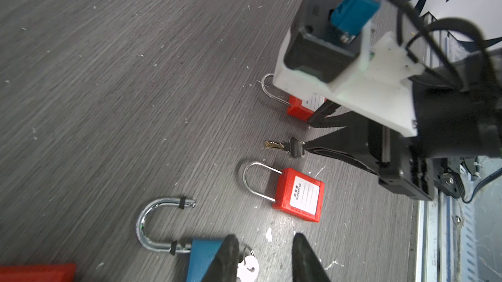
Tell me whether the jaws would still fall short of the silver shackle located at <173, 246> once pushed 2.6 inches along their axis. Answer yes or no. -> no
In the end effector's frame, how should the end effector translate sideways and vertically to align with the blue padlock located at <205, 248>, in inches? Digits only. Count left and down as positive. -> (1.7, 2.4)
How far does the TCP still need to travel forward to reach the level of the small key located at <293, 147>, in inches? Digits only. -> 5.5
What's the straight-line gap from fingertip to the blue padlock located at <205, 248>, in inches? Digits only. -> 3.4
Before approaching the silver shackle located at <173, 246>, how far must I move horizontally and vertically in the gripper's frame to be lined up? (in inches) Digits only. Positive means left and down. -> (2.7, 2.3)
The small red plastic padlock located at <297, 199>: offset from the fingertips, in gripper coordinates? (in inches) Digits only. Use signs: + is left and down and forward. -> (-1.4, 2.3, 3.4)
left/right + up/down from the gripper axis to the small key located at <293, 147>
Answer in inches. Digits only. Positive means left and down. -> (-1.5, 1.4)
